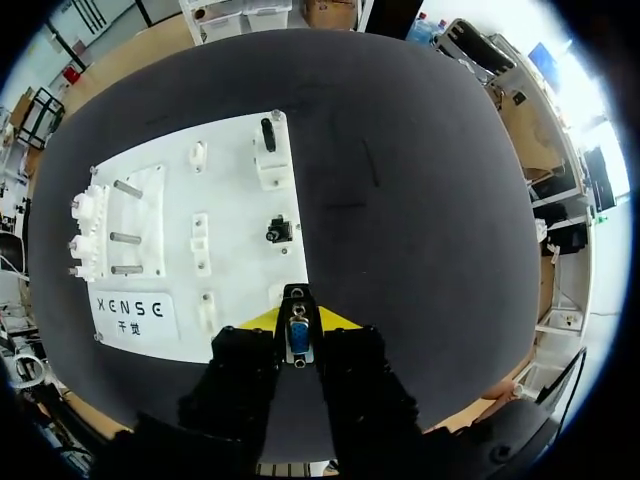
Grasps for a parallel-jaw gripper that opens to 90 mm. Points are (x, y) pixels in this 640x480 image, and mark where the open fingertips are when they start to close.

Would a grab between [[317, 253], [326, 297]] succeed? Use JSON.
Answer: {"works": false, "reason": "misses"}

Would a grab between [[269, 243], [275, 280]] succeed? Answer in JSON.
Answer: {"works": false, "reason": "finger_hits_object"}

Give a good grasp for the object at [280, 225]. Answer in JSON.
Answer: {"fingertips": [[276, 211], [283, 256]]}

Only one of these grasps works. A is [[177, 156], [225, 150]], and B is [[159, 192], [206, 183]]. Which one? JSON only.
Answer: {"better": "A", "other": "misses"}

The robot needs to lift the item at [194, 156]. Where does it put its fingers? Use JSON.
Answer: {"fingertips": [[185, 155], [214, 151]]}

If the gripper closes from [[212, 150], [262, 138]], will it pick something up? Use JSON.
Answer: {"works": false, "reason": "finger_hits_object"}

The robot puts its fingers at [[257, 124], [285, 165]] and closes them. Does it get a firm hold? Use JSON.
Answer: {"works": true}

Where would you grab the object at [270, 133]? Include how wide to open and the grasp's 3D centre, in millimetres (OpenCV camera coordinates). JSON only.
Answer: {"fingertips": [[249, 151], [291, 143]], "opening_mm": 37, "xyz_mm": [-32, -74, 170]}

